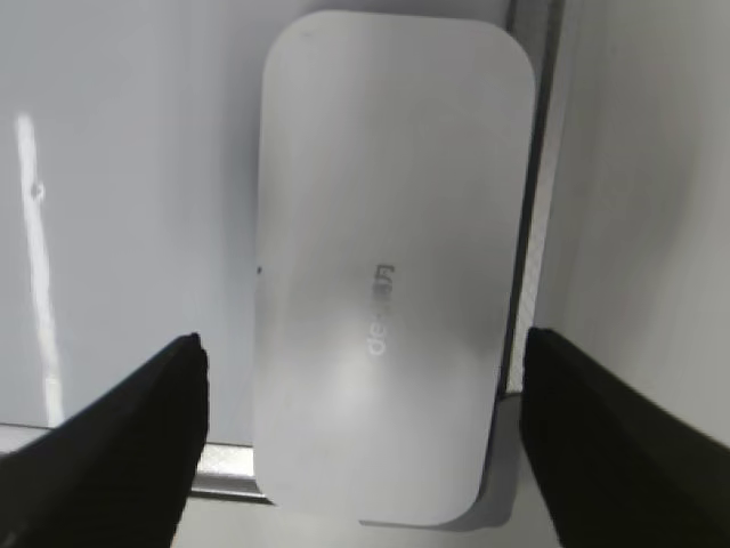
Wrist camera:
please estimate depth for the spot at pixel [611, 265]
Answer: 0.175 m
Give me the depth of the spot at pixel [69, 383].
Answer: 0.190 m
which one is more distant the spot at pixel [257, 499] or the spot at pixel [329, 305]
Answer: the spot at pixel [257, 499]
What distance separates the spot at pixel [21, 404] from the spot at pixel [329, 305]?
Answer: 0.121 m
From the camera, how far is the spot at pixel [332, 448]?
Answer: 0.163 m
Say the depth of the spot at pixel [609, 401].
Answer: 0.089 m
